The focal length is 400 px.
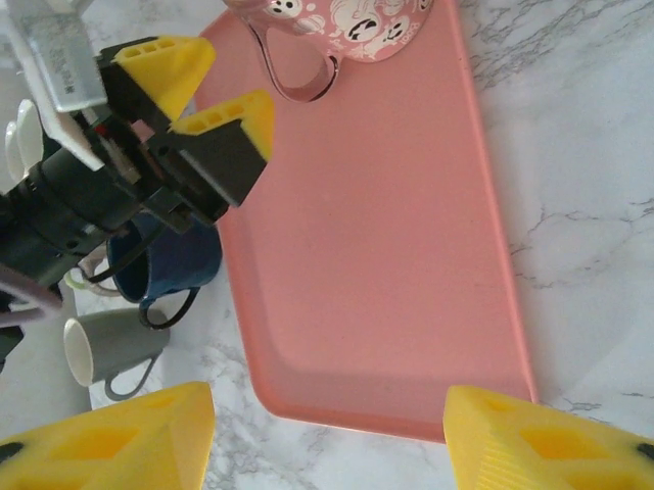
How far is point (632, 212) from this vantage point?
20.7 centimetres

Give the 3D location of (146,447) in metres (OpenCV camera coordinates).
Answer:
(-0.028, 0.032, 0.063)

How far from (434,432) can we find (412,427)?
1.9cm

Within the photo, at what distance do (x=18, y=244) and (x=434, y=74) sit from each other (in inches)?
10.67

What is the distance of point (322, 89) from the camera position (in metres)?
0.31

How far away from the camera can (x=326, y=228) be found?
33.4cm

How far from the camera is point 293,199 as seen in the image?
1.157 feet

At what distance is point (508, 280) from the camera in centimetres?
24.4

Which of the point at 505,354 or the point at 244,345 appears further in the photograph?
the point at 244,345

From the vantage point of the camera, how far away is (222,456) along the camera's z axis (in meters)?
0.48

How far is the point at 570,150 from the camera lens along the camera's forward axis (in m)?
0.22

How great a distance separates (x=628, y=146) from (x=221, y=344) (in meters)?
0.41

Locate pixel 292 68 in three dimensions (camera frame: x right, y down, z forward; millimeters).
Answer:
(-28, -150, 334)

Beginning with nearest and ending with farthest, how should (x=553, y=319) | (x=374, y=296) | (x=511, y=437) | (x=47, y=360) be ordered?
1. (x=511, y=437)
2. (x=553, y=319)
3. (x=374, y=296)
4. (x=47, y=360)

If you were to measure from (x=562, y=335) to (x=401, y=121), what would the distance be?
17.0cm

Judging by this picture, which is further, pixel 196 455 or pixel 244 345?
pixel 244 345

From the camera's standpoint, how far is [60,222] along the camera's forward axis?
9.06 inches

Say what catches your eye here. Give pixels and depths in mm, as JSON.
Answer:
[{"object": "tray", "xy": [368, 255], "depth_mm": 310}, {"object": "grey mug", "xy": [107, 342], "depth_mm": 455}, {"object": "dark blue mug", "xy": [170, 260], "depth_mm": 377}]
